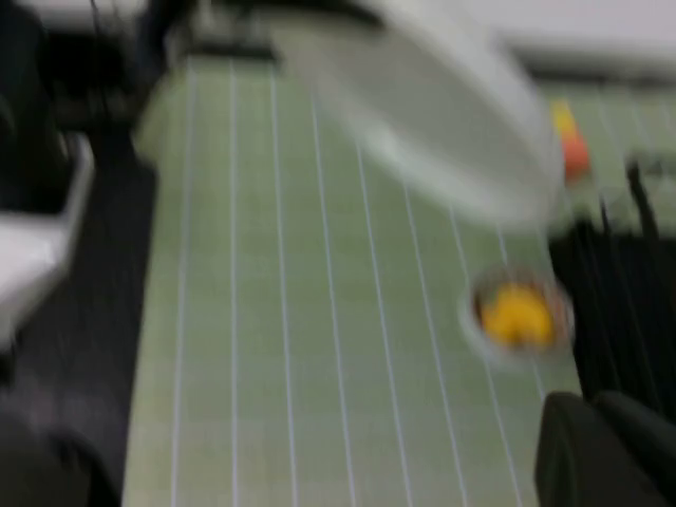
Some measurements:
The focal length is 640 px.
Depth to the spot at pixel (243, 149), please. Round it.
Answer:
22 in.
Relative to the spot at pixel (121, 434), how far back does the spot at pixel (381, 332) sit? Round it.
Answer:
3 in.
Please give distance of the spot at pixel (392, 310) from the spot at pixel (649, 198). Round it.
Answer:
11 in.
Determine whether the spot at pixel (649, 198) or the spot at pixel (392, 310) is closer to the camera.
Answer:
The spot at pixel (392, 310).
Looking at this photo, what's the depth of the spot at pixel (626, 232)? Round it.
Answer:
22 in.
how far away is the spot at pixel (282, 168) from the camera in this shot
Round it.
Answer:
22 in.
